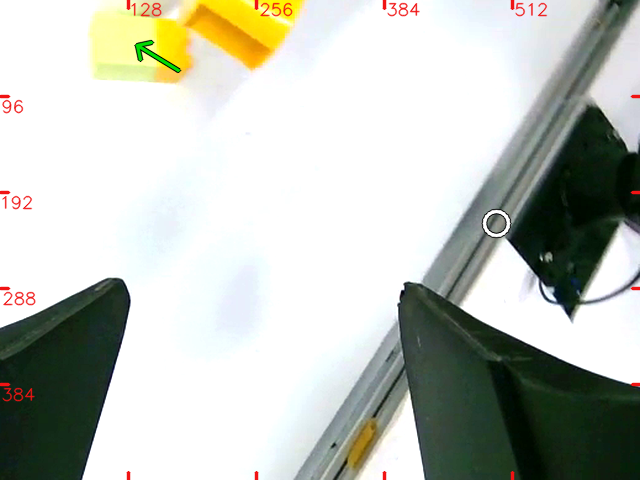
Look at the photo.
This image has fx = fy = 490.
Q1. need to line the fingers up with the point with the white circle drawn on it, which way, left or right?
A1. right

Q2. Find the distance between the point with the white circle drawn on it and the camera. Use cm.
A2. 46.0 centimeters

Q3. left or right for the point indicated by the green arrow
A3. left

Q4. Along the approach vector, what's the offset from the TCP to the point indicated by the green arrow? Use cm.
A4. 20.4 centimeters

